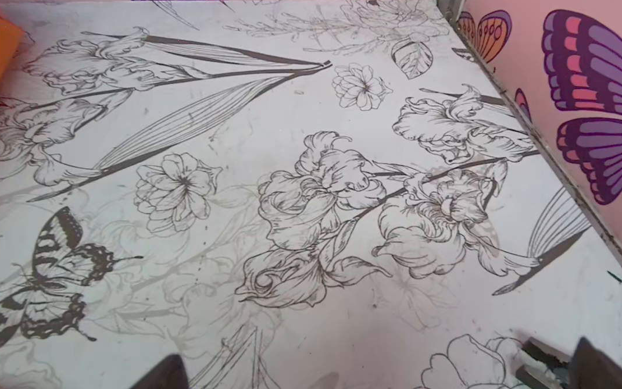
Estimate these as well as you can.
the point at [77, 191] range from camera: 292 millimetres
more distant of the point at [164, 324] / the point at [599, 157]: The point at [599, 157]
the point at [265, 79] depth estimate: 364 millimetres
range to the point at [384, 134]: 327 millimetres
